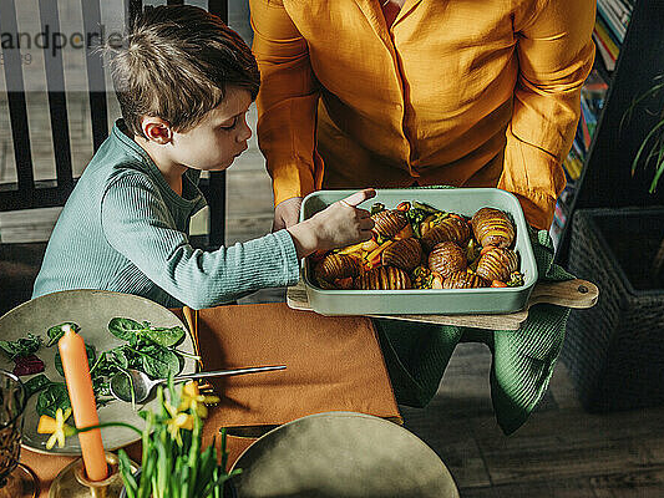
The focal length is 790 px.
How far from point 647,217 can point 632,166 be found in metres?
0.14

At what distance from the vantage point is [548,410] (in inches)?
81.4

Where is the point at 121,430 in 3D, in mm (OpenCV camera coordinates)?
(-267, 230, 1000)

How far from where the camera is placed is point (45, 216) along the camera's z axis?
2.56 metres

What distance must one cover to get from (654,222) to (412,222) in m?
1.03

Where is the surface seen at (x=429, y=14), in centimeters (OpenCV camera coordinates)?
(16, -40, 135)

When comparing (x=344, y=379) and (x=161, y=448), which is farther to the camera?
(x=344, y=379)

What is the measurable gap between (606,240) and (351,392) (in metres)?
1.15

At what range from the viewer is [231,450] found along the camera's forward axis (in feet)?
3.27

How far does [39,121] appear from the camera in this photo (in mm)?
2882

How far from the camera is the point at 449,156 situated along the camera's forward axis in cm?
163

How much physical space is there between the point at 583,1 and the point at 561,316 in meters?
0.54

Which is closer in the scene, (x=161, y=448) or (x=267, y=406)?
(x=161, y=448)

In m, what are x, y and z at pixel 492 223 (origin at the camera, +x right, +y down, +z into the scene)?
(0.25, -0.04, 1.24)

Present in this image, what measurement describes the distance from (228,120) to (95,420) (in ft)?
2.07

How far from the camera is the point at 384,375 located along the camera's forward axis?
1110 millimetres

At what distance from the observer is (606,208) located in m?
2.08

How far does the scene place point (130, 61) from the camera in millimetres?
1301

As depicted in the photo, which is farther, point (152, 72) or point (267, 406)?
point (152, 72)

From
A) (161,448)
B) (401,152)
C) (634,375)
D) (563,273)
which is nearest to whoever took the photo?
(161,448)

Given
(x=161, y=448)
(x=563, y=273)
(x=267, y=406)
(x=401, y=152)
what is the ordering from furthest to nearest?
(x=401, y=152) → (x=563, y=273) → (x=267, y=406) → (x=161, y=448)

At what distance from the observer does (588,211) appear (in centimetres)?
204

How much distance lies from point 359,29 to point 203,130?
1.08ft
